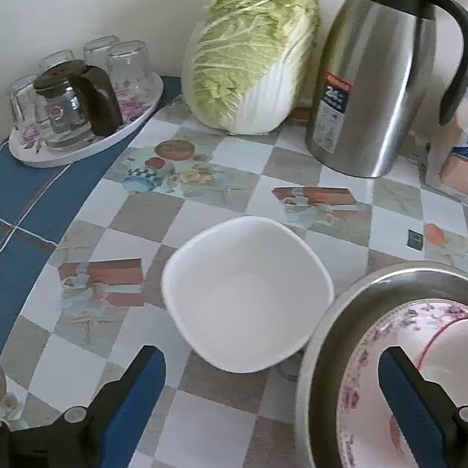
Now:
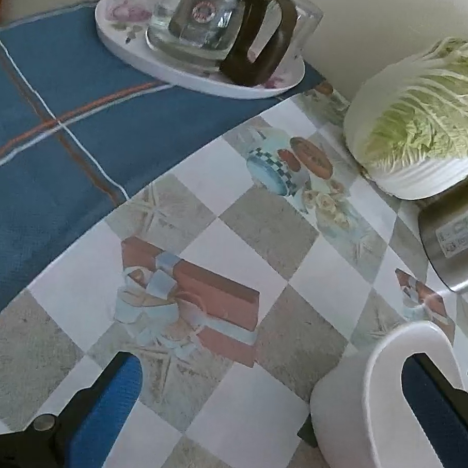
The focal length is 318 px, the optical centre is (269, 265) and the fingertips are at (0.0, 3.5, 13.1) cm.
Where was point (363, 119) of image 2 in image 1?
[191, 100]
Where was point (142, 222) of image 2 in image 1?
[66, 253]
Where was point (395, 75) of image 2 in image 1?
[187, 56]
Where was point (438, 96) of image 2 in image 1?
[211, 50]
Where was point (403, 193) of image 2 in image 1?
[259, 128]
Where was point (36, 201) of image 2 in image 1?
[14, 272]
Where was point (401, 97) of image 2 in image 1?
[194, 69]
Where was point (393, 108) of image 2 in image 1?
[194, 81]
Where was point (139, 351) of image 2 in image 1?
[76, 320]
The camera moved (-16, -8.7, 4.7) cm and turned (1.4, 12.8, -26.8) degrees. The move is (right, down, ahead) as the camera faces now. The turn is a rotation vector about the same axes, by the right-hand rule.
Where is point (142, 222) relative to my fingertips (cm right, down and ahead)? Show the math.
In image 1: (66, 253)
Lens distortion: too large to triangulate
Estimated depth ≈ 18.3 cm
Right of the camera ≈ -7.8 cm
Down from the camera ≈ -2.7 cm
From the fingertips = (right, down, depth) - fingertips = (-7.8, -2.7, 18.3) - (0.0, 3.5, 13.1) = (-7.8, -6.2, 5.2) cm
If I closed now, would that point be between the fingertips? no
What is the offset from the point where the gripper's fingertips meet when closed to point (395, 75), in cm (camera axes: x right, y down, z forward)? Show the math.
In image 1: (187, 56)
Lens distortion: too large to triangulate
Estimated depth ≈ 24.3 cm
Right of the camera ≈ 11.9 cm
Down from the camera ≈ -18.0 cm
From the fingertips = (right, down, depth) - fingertips = (11.9, -18.0, 24.3) - (0.0, 3.5, 13.1) = (11.9, -21.5, 11.2) cm
If I closed now, would that point be between the fingertips? no
